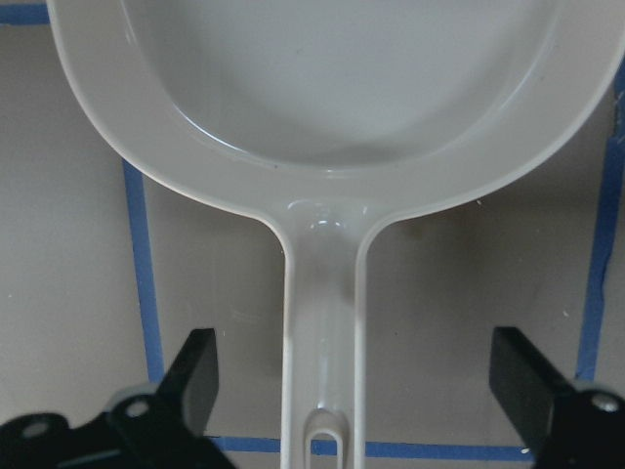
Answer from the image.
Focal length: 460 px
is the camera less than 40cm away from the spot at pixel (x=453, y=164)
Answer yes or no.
Yes.
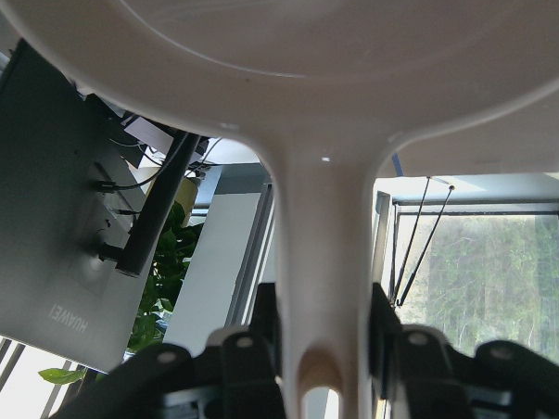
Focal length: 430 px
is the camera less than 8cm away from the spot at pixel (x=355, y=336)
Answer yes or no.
No.
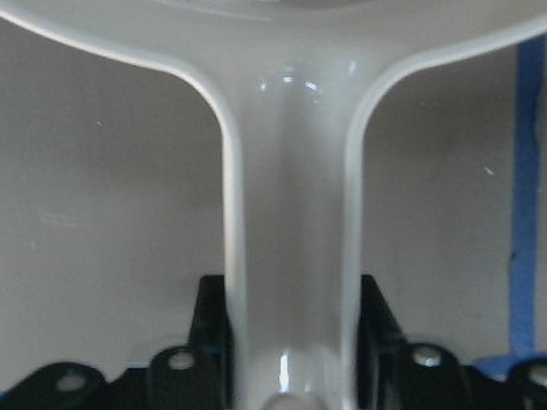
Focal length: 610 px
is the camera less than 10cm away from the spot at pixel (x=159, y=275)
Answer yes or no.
No.
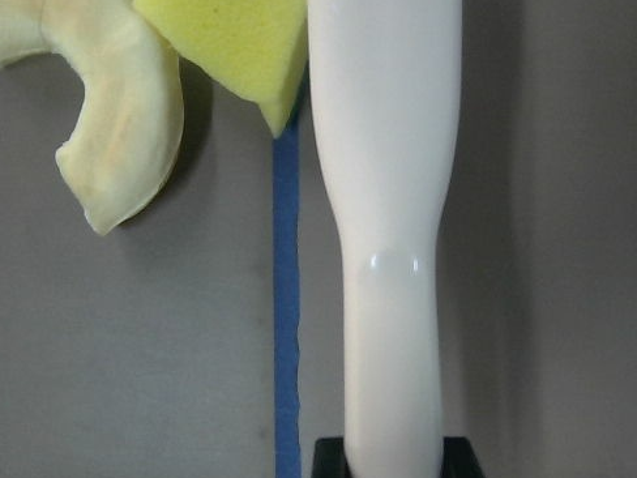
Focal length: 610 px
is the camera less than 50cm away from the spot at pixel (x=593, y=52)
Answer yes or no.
Yes.
